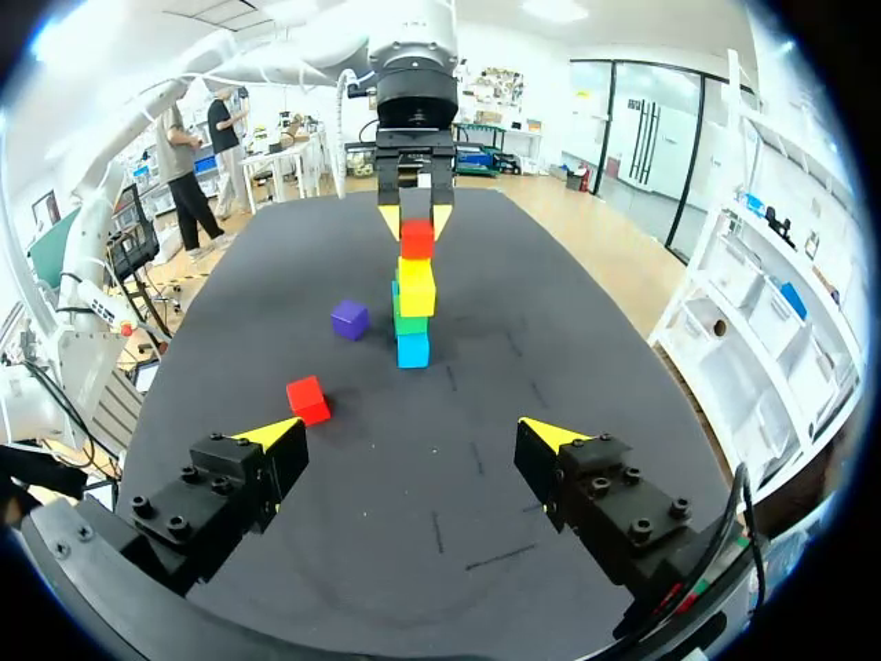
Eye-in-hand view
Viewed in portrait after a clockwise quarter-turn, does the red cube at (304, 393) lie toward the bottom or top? top
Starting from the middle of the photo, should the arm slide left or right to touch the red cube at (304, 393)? left
